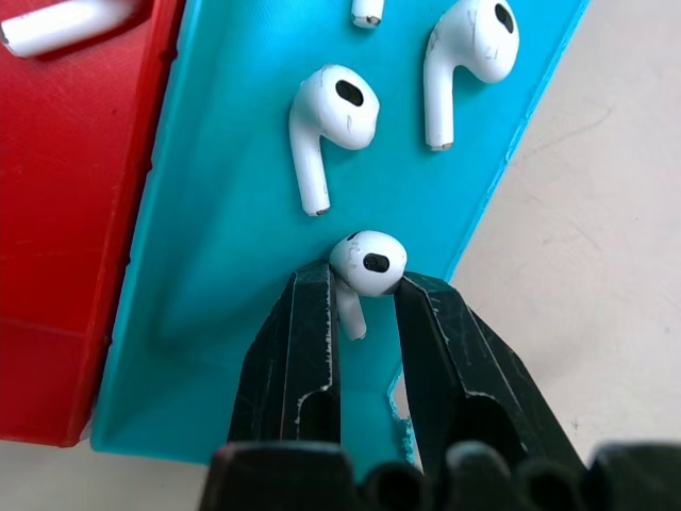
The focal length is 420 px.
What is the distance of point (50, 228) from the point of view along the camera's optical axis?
0.310 feet

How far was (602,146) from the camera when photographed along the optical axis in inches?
4.59

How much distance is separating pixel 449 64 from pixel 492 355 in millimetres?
61

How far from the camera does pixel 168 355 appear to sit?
0.10 metres

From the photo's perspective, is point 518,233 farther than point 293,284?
Yes

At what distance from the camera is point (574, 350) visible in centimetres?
14.0

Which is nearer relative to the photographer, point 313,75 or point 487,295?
point 313,75

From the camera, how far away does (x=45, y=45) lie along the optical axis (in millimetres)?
78

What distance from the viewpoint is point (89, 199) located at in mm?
93

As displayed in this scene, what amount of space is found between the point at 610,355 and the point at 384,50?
12.7cm

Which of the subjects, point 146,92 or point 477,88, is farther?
point 477,88

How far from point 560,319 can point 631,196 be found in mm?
43

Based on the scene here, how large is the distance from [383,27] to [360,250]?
4.8 centimetres

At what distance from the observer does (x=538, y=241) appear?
12.3 cm

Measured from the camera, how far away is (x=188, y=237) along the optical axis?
9.5 centimetres

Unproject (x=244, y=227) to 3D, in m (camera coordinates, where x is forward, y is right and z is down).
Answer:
(0.098, -0.021, -0.006)

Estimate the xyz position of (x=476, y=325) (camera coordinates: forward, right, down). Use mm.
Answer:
(73, 25, 12)

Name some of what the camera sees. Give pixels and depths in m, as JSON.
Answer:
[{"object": "single earbud", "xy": [367, 267], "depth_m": 0.089}]
